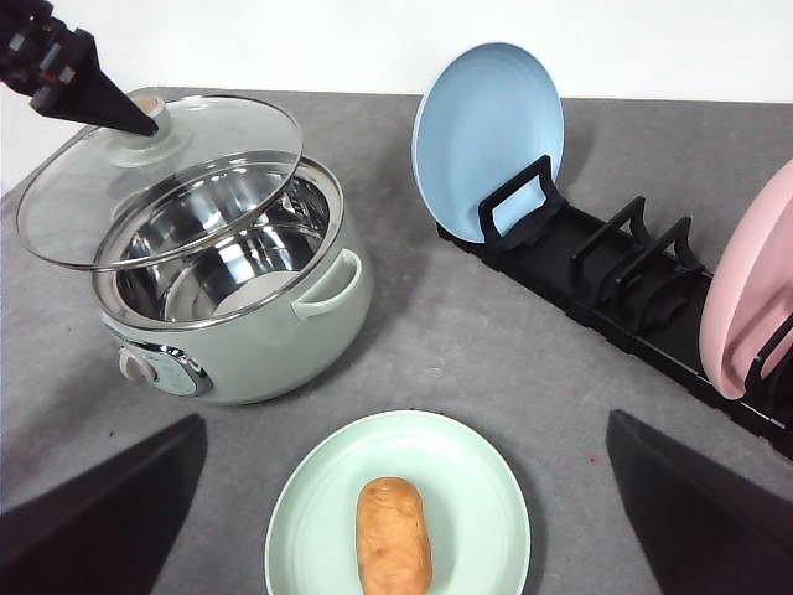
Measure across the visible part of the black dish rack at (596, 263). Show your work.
Real span ≈ 12.9 cm
Opposite edges: (614, 344), (691, 224)
Span in pixels = √((691 − 614)² + (344 − 224)²) = 143 px
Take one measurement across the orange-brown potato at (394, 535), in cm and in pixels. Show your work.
Real span ≈ 4.9 cm
Opposite edges: (357, 538), (426, 534)
Span in pixels = √((426 − 357)² + (538 − 534)²) = 69 px
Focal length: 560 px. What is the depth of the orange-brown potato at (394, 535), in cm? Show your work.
Depth = focal length × real span ÷ span in pixels = 560 × 4.9 ÷ 69 = 39.8 cm
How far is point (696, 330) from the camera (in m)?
0.512
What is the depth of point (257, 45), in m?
0.921
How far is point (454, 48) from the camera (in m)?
0.812
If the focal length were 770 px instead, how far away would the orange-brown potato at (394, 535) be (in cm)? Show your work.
Depth = focal length × real span ÷ span in pixels = 770 × 4.9 ÷ 69 = 54.7 cm
